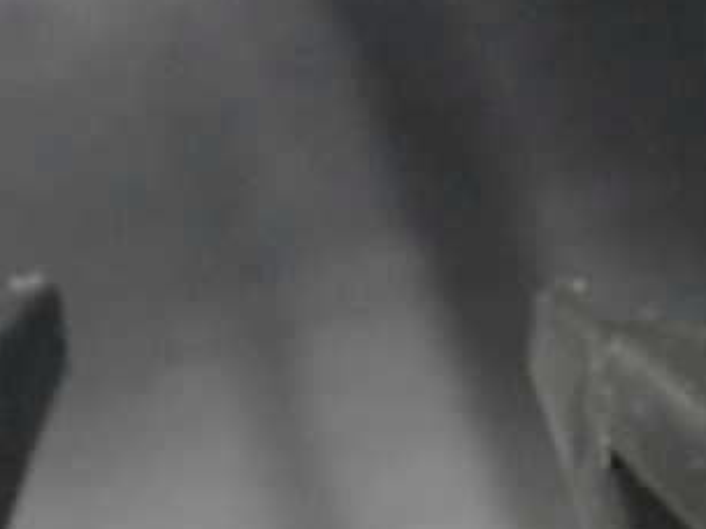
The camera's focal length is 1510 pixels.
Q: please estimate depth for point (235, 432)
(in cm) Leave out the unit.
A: 43.1
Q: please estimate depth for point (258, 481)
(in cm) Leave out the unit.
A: 43.2
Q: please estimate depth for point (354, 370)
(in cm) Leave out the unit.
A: 42.4
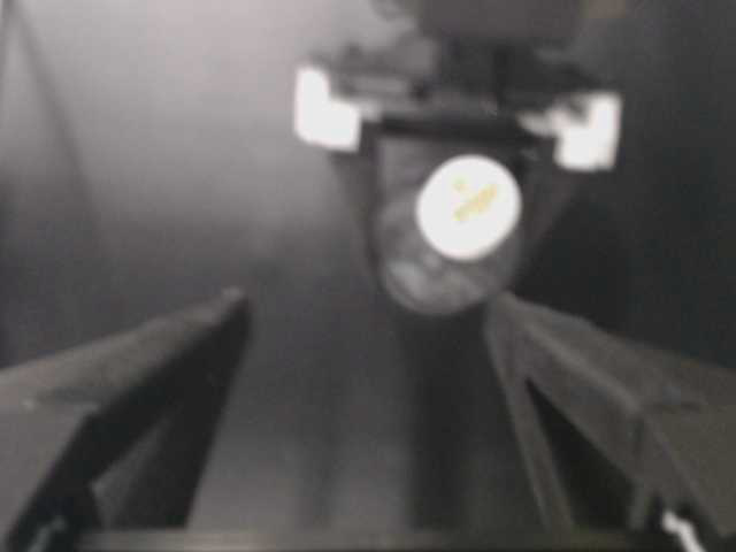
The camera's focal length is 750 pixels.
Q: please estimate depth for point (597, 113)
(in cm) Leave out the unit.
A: 36.1
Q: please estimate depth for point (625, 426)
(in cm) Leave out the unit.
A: 9.1
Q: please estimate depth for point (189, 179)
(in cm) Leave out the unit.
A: 45.1
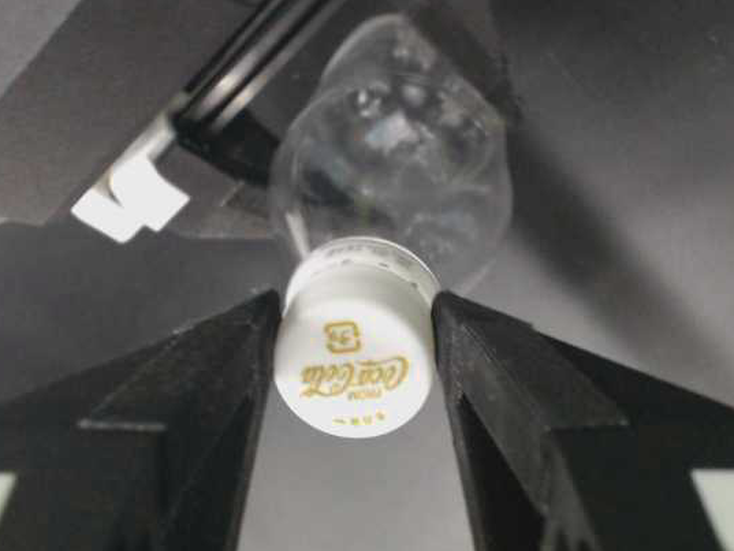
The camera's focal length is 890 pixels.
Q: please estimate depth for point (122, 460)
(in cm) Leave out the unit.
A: 8.3
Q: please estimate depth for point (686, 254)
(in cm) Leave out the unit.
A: 34.6
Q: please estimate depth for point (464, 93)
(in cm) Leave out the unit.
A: 23.9
